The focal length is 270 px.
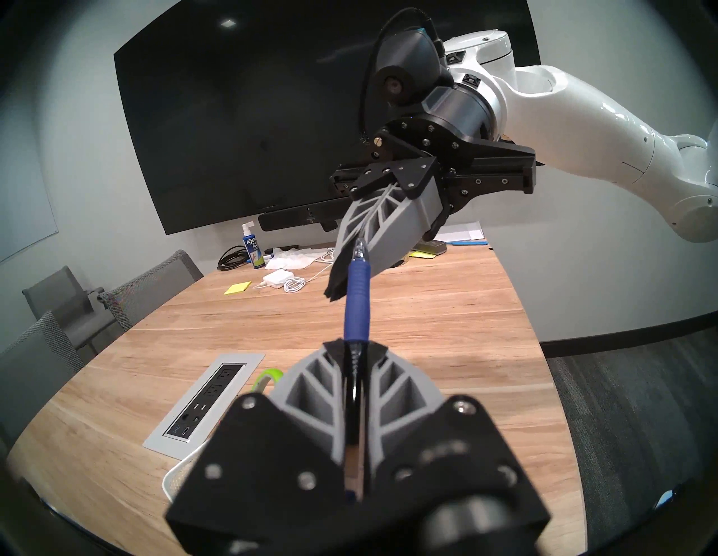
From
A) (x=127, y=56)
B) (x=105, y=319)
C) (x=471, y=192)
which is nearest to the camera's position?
(x=471, y=192)

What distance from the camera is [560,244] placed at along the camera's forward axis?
1039mm

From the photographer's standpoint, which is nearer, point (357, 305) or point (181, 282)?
point (357, 305)

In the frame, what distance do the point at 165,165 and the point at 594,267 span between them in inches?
76.14

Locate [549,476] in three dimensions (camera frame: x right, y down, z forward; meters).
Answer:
(0.204, 0.214, 0.239)

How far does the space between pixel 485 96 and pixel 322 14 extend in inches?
37.08

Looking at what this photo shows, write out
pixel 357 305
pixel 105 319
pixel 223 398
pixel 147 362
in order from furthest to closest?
pixel 105 319 > pixel 147 362 > pixel 223 398 > pixel 357 305

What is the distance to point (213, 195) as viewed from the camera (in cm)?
112.3

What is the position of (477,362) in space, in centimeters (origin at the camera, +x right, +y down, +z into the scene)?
(19.2, 13.8, 42.0)

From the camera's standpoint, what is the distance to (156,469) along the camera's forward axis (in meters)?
0.33

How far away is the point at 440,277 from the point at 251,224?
2.597 feet

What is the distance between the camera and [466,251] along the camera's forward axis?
830 millimetres

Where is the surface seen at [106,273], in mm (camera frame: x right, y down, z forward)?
(-1793, -21, 1682)

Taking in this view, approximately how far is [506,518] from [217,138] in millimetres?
1277

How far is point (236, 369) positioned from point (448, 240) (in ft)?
2.49

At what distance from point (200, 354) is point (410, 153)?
645 millimetres

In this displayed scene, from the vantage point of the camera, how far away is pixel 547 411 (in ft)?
1.02

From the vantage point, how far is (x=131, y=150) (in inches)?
48.47

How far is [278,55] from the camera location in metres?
0.84

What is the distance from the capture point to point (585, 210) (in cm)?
95.9

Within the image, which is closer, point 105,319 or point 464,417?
point 464,417

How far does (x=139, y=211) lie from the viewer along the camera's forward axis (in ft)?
4.54

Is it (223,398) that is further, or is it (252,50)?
(252,50)
